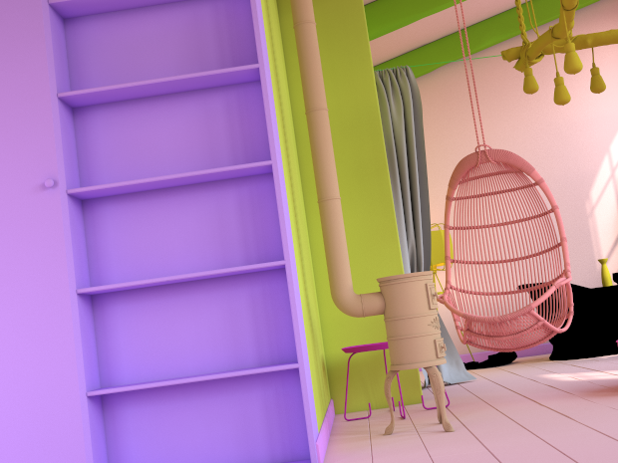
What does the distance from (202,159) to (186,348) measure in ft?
3.04

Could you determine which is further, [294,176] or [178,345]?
[294,176]

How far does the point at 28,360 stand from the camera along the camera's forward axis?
4.05 m

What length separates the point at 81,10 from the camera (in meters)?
4.39

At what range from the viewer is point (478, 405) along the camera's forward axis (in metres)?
5.50

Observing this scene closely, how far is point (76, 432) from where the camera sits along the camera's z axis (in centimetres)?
401

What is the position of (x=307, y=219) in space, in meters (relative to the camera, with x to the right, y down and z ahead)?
(-0.01, -0.09, 6.28)

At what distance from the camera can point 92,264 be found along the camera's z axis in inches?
171

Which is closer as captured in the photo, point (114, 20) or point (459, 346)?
point (114, 20)

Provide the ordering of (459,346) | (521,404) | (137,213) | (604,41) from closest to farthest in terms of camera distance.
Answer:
(137,213) < (521,404) < (604,41) < (459,346)

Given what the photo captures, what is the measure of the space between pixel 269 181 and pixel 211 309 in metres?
0.68

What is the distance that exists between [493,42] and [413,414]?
529 centimetres

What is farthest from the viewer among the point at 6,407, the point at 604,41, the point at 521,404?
the point at 604,41

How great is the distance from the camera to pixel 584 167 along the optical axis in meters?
9.45

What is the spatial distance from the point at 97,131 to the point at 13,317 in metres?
1.00

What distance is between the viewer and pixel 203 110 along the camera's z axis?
438cm

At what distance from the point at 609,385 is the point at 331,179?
2.29 meters

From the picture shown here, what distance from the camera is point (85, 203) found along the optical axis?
4.37 m

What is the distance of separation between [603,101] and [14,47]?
7035 mm

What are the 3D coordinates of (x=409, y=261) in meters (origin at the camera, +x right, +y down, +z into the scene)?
(0.85, 0.25, 7.48)

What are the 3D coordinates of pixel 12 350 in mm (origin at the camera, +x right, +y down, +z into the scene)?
(-1354, 545, 4062)

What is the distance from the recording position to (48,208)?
13.5 feet
